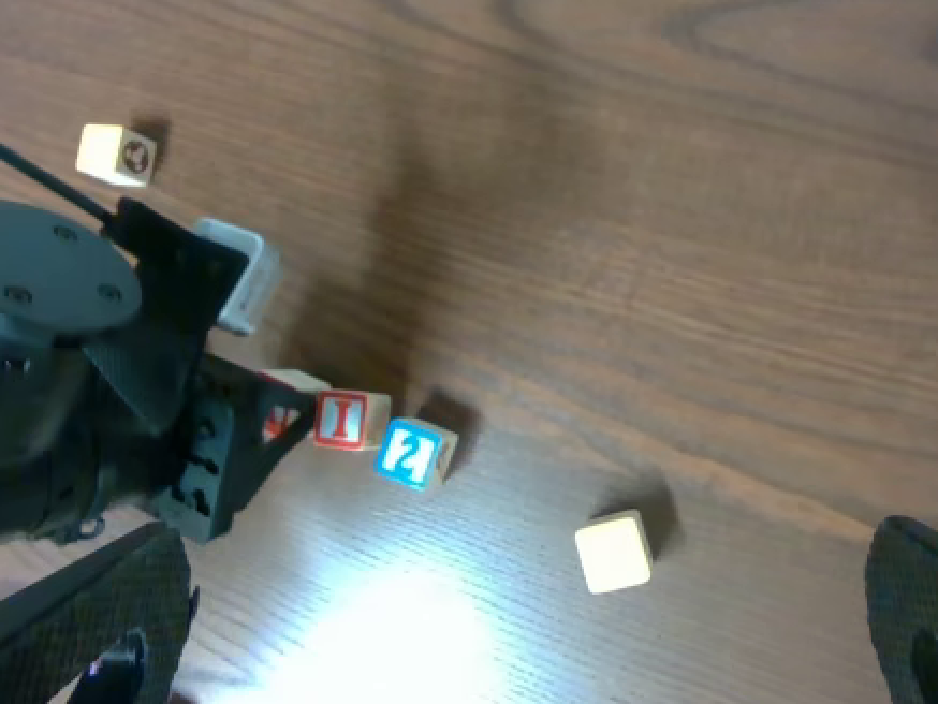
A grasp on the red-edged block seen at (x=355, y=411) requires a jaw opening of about 4 centimetres.
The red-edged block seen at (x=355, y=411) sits 37 centimetres from the camera.
